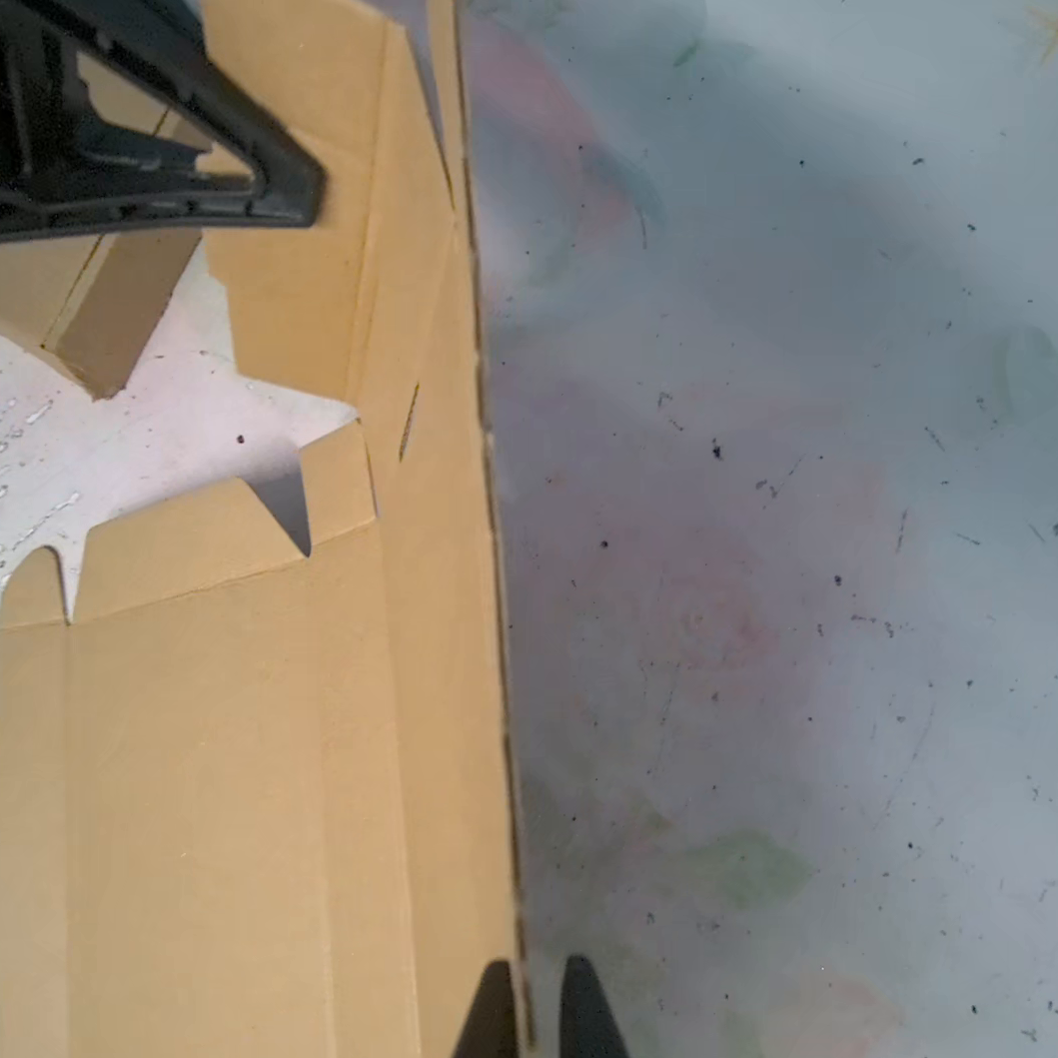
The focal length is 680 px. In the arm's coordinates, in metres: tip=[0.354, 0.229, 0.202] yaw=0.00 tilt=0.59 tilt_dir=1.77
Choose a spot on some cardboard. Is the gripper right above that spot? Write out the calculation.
Cardboard: at (256, 891)
Spot straight below the gripper: (581, 791)
Error right in the picture: about -0.126 m
Error up in the picture: about -0.033 m
Picture right, in the arm's axes = (cos(yaw), sin(yaw)) = (cos(0.00), sin(0.00)) = (1.000, 0.000)
Picture up, in the arm's axes = (-sin(yaw), cos(yaw)) = (0.000, 1.000)
Move = error right * picture right + error up * picture up = -0.126 * (1.000, 0.000) + (-0.033) * (0.000, 1.000) = (-0.126, -0.033) m
New position = tip + move = (0.354, 0.229) + (-0.126, -0.033) = (0.228, 0.196) m
Length of the move = sqrt((-0.126)^2 + (-0.033)^2) = 0.130 m
Lined up (within 0.02 m)? 0.130 >= 0.02, so no
